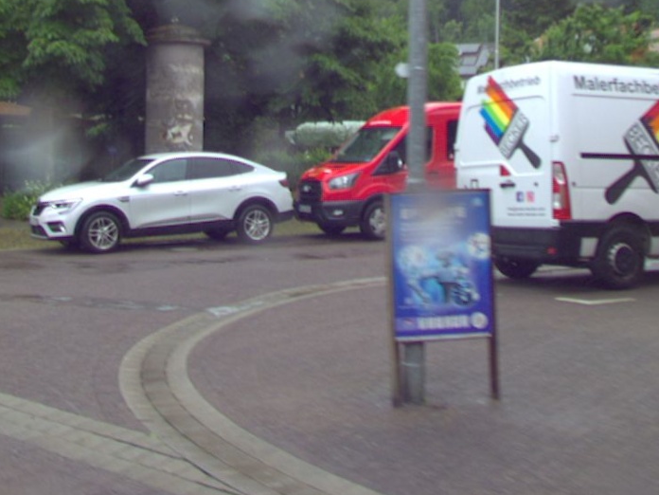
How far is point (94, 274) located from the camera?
488 inches

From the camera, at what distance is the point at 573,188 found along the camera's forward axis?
10.2 metres

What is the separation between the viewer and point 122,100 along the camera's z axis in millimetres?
29522

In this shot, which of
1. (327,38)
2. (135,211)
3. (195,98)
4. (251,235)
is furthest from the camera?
(327,38)

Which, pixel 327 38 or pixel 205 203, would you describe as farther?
pixel 327 38

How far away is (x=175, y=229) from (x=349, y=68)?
47.8 ft

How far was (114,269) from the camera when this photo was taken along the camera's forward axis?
1302 centimetres

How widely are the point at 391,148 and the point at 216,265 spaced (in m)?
6.35

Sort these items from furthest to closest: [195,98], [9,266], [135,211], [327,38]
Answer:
[327,38]
[195,98]
[135,211]
[9,266]

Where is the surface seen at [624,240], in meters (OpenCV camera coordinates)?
(3.22, -0.09, 10.62)

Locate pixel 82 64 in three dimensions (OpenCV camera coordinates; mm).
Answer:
(-5104, -3654, 18981)

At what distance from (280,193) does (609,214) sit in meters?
7.05

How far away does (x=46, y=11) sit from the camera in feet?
59.2

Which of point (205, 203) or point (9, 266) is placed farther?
point (205, 203)

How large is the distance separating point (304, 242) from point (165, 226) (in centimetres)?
281

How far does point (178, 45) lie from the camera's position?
21136 millimetres

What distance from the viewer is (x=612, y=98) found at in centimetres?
1057

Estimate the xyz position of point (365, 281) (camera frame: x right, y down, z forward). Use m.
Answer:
(0.43, 0.39, 11.89)

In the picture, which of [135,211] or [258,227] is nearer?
[135,211]

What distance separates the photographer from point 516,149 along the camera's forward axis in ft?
35.4

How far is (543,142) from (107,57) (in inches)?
573

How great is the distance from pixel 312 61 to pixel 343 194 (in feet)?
25.2

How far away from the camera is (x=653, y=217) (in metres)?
10.7
